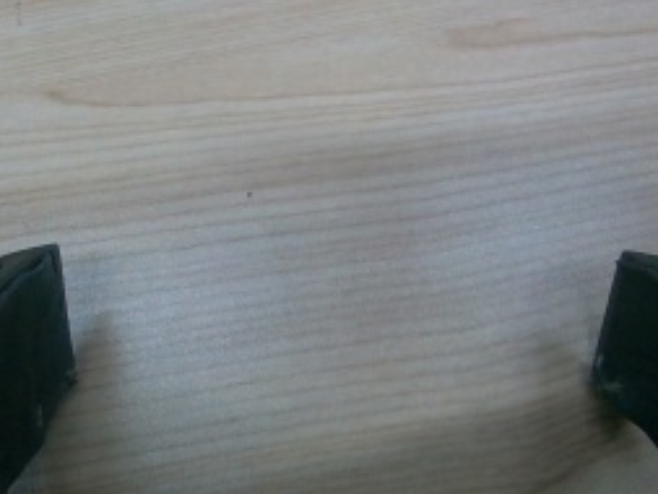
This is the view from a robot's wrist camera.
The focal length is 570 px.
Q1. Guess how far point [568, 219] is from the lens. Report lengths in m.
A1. 0.114 metres

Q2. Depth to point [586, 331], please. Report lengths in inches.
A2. 4.1 inches

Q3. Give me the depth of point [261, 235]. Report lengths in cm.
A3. 10.7 centimetres

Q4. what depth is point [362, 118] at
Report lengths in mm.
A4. 121 millimetres

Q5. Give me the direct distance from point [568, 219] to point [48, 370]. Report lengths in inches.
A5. 3.8 inches

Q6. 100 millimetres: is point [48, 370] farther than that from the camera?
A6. no

